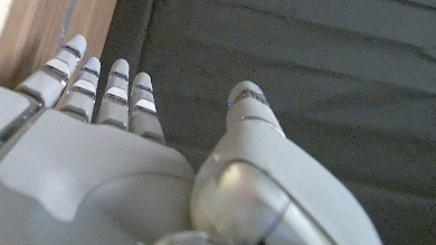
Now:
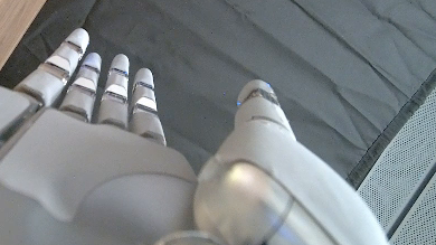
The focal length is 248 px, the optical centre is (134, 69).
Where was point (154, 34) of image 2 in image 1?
[206, 68]
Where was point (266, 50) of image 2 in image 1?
[326, 41]
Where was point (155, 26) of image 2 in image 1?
[204, 60]
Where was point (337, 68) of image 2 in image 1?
[411, 30]
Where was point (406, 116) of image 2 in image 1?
out of view
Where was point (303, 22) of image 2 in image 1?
out of view
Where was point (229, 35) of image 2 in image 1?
[281, 40]
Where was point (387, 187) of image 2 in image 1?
out of view
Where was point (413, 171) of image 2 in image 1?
out of view
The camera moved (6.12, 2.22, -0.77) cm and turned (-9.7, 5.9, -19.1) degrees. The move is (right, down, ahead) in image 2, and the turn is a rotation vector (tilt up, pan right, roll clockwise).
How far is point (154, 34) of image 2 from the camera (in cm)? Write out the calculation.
Match in image 1: (206, 68)
Lens distortion: small
Without the rotation = (206, 68) rotated by (9.7, -5.9, 19.1) degrees = (183, 46)
Disparity in x = 183 - 154 = 29 px
Pixels from centre = 183 - 134 = 49 px
Depth = (focal length * move right - pixels from centre * move ahead) / disparity = (248 * 6.12 - 49 * (-0.77)) / 29 = (1517.76 - (-37.73)) / 29 = 1555.49 / 29 = 53.6 cm
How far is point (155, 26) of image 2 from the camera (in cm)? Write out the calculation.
Match in image 1: (204, 60)
Lens distortion: small
Without the rotation = (204, 60) rotated by (9.7, -5.9, 19.1) degrees = (184, 38)
Disparity in x = 184 - 155 = 29 px
Pixels from centre = 184 - 134 = 50 px
Depth = (focal length * move right - pixels from centre * move ahead) / disparity = (248 * 6.12 - 50 * (-0.77)) / 29 = (1517.76 - (-38.5)) / 29 = 1556.26 / 29 = 53.7 cm
